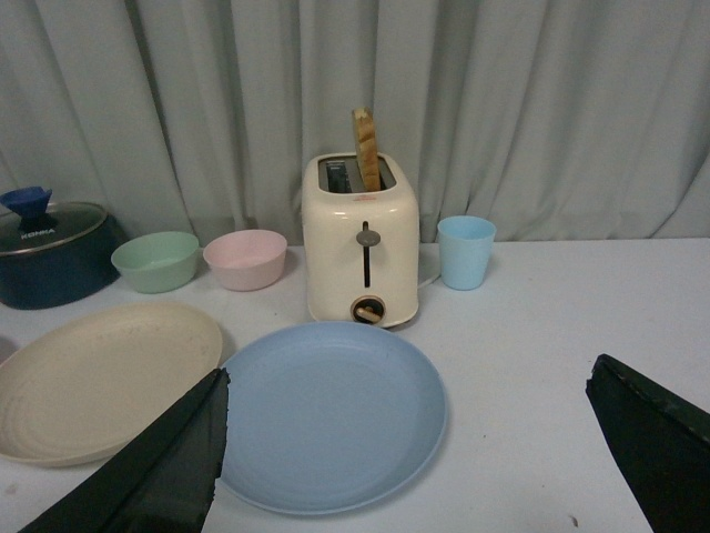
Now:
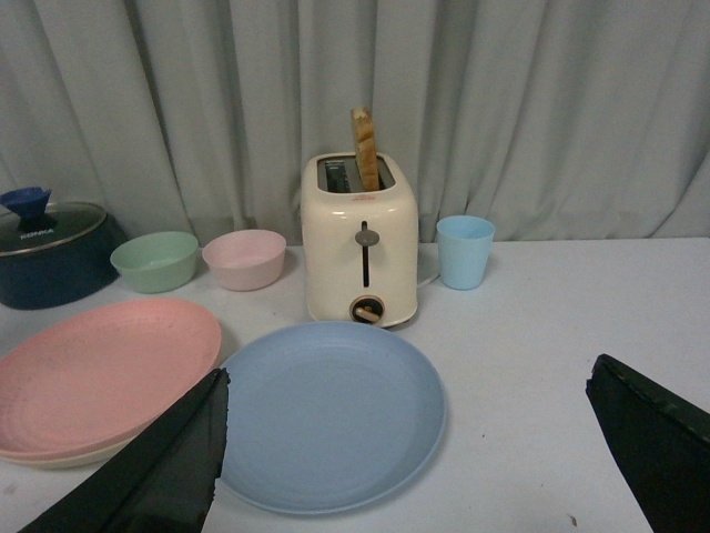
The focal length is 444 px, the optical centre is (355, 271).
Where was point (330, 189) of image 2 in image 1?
[331, 189]
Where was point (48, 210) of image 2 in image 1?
[49, 210]
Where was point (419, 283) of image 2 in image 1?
[420, 283]
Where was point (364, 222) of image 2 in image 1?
[365, 222]
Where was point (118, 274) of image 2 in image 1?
[118, 274]
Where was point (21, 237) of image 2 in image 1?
[22, 237]
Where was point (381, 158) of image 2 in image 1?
[382, 158]
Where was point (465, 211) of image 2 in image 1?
[466, 211]
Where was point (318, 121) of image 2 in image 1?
[319, 121]
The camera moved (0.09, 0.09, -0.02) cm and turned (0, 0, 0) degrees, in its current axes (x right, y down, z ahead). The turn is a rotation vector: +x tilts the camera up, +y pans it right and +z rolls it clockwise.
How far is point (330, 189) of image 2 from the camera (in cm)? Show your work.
Match in image 1: (331, 189)
Lens distortion: small
Without the rotation = (331, 189) rotated by (0, 0, 0) degrees = (331, 189)
Shift in x = 331 − 330 = 1 px, too small to triangulate
Depth ≈ 51.0 cm
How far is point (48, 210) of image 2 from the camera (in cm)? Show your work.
Match in image 1: (49, 210)
Lens distortion: small
Without the rotation = (49, 210) rotated by (0, 0, 0) degrees = (49, 210)
Shift in x = 49 − 48 = 1 px, too small to triangulate
Depth ≈ 64.0 cm
